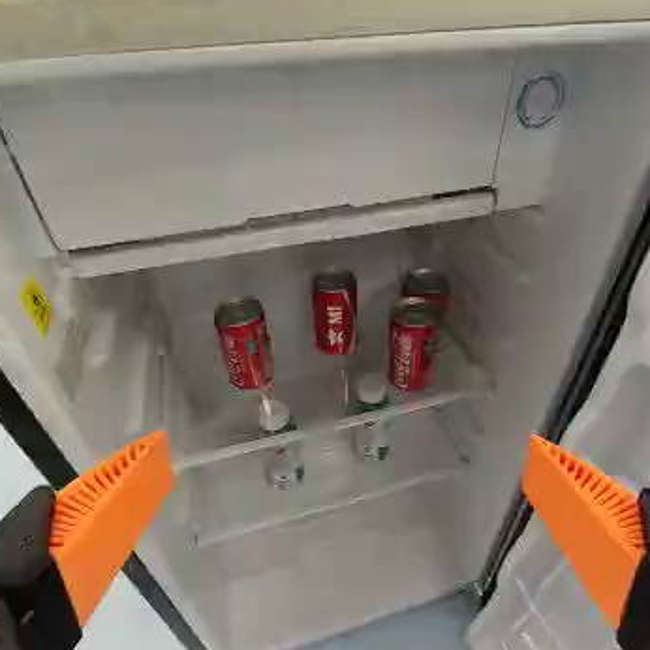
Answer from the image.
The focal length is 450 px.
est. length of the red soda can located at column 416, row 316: 0.114m
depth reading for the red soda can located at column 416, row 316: 0.498m
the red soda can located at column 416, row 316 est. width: 0.053m
